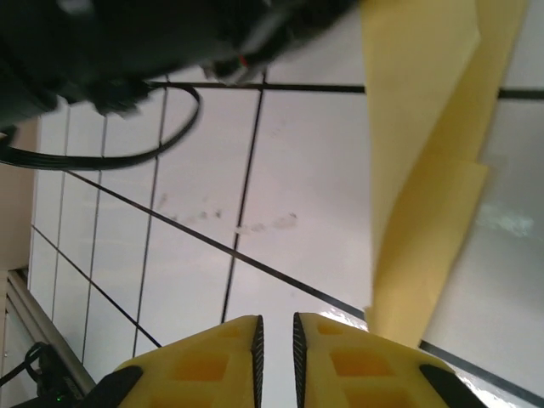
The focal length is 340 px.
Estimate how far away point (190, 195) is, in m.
0.24
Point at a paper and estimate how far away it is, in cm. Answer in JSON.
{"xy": [427, 218], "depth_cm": 13.4}
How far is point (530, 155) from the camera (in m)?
0.11
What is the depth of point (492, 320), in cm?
12.1
